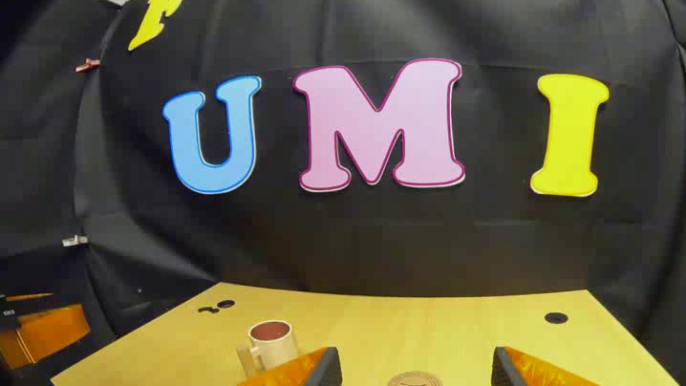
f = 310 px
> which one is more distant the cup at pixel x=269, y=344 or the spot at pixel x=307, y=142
spot at pixel x=307, y=142
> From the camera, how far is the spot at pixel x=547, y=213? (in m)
0.557
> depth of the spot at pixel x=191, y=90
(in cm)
74.2
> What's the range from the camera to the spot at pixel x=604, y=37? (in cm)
42.7
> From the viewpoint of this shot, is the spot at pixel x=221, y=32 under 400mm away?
No
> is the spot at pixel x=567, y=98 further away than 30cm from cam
Yes
